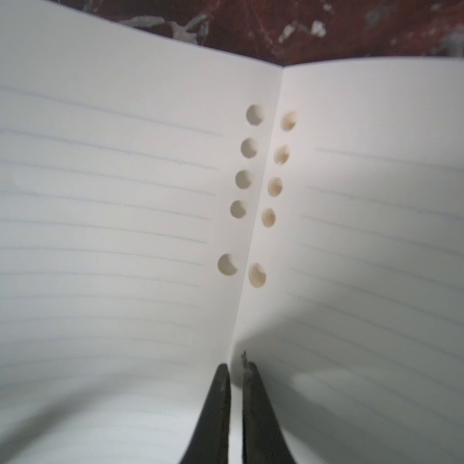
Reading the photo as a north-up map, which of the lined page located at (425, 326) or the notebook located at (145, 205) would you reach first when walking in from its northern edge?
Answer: The notebook.
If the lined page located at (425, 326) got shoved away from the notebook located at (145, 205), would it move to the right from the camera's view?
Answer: Yes.
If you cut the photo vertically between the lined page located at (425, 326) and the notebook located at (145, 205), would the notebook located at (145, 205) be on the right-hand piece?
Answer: No.
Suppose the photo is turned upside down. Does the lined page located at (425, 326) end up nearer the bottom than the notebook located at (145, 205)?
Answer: No.
